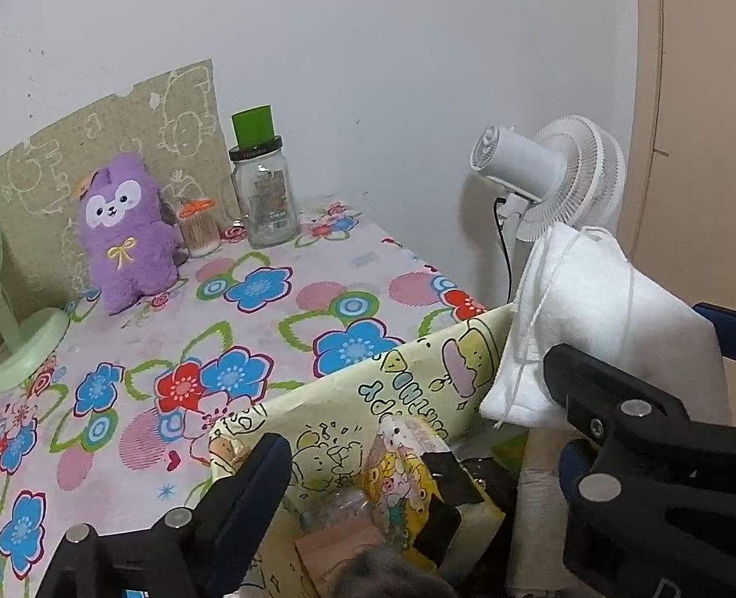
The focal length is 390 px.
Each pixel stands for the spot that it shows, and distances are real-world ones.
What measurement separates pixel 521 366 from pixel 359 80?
62.3 cm

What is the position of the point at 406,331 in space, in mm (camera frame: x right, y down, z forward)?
(33, 28, 339)

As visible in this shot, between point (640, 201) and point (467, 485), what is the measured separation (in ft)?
3.75

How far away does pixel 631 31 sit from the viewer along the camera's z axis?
27.28 inches

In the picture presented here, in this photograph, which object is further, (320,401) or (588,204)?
(588,204)

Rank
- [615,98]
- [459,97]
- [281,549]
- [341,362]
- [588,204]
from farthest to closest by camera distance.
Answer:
[615,98]
[459,97]
[588,204]
[341,362]
[281,549]

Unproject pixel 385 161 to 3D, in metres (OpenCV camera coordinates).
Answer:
(0.026, -0.252, 0.691)

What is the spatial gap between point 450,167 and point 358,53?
0.30 meters

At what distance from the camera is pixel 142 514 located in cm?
21.8

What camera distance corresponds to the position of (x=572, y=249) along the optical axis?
11.5 centimetres

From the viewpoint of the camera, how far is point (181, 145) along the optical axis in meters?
0.53

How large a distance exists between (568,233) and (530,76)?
2.655 feet

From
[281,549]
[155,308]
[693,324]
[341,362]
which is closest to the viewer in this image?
[693,324]

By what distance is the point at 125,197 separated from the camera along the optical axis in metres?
0.45

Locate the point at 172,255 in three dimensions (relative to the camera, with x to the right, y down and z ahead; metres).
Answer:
(-0.274, -0.065, 0.498)

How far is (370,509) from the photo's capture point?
0.18 meters

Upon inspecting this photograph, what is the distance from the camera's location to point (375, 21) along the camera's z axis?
54.7 centimetres

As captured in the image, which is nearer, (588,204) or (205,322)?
(205,322)

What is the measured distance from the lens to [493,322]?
189mm

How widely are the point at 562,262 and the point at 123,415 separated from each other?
1.204ft

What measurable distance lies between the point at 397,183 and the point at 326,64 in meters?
0.27

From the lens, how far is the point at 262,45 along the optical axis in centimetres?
50.2

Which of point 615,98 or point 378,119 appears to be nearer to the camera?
point 378,119
